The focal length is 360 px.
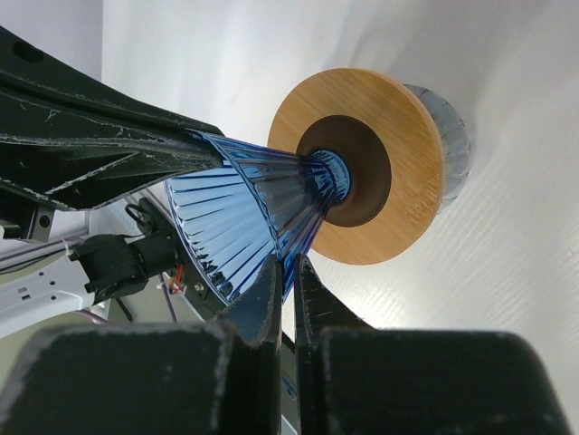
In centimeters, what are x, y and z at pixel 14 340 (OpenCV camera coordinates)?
(-46.4, 20.0, 58.1)

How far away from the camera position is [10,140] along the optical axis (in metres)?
0.129

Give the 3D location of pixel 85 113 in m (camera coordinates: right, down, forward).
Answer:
(-0.083, -0.042, 0.140)

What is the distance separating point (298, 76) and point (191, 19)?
6.96 inches

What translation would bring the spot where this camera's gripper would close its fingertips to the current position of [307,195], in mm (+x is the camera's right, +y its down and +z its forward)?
(8, -30, 38)

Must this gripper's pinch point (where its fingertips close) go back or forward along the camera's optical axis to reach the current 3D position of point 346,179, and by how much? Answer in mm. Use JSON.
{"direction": "forward", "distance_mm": 64}

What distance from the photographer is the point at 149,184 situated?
0.183 metres

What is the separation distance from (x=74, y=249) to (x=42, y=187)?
354 millimetres

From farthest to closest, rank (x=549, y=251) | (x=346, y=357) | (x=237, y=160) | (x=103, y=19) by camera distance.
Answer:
(x=103, y=19) > (x=549, y=251) > (x=237, y=160) > (x=346, y=357)

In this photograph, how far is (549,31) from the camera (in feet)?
0.722

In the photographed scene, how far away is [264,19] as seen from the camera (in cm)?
35.4

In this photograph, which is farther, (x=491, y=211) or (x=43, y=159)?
(x=491, y=211)

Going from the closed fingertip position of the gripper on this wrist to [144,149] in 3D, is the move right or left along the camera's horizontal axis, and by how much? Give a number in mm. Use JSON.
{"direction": "left", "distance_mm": 66}

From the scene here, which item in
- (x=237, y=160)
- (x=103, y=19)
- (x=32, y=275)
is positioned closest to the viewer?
(x=237, y=160)

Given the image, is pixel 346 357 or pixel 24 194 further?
pixel 24 194

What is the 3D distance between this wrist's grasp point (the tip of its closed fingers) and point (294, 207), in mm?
30

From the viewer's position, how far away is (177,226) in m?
0.200

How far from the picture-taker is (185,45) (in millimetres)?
442

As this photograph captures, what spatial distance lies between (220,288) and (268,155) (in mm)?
80

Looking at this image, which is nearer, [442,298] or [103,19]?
[442,298]

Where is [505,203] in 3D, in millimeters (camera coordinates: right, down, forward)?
(157, -12, 261)

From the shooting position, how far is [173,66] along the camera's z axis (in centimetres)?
46.9

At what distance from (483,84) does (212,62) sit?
30.1cm

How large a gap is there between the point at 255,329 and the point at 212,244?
5.43 inches

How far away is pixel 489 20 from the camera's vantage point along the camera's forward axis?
0.238 metres

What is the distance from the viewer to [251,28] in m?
0.367

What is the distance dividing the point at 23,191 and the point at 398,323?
0.315 meters
